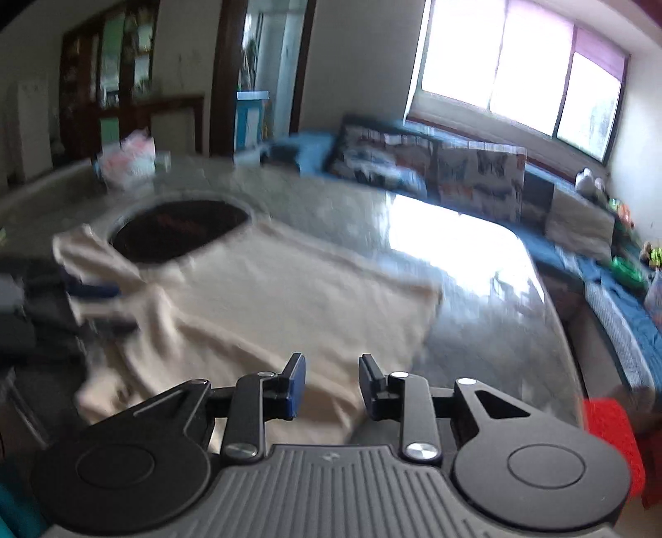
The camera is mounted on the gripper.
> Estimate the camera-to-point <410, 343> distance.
0.286 meters
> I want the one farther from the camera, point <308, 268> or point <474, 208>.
Point <474, 208>
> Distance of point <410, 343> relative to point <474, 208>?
1.712 meters
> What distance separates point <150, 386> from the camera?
0.198 meters
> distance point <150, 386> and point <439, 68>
2.944 meters
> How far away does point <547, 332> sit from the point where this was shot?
0.336 meters
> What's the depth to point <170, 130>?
2.163 meters
